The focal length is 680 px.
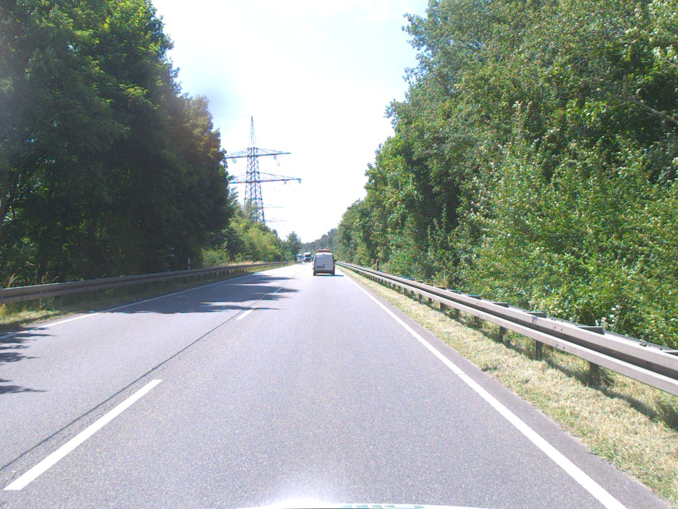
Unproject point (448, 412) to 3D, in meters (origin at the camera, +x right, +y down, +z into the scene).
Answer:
(1.11, 1.51, 6.90)

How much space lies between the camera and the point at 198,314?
57.8 feet

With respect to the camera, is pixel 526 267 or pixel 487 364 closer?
pixel 487 364

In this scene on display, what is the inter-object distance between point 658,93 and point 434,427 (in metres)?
14.0

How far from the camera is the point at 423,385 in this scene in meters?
8.16

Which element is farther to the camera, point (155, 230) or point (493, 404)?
point (155, 230)

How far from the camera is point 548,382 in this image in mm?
7986

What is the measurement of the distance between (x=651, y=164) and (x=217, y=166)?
37439mm

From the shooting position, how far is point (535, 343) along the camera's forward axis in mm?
9989

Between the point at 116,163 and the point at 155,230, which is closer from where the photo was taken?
the point at 116,163

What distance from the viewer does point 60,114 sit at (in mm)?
22349

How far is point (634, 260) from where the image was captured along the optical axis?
13363 millimetres

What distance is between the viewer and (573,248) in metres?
14.5

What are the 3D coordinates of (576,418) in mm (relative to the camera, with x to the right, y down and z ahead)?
(2239, 1470, 6466)

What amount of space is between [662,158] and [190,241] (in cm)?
4466

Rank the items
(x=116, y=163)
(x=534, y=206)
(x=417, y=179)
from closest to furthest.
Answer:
1. (x=534, y=206)
2. (x=116, y=163)
3. (x=417, y=179)

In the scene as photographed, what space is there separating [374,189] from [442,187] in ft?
90.6

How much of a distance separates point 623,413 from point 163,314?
13289mm

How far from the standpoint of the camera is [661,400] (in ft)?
20.3

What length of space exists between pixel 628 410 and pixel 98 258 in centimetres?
2614

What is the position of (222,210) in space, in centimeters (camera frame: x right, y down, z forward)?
(-798, -285, 4670)

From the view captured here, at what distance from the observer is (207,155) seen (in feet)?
149

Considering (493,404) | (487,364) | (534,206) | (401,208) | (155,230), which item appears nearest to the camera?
(493,404)
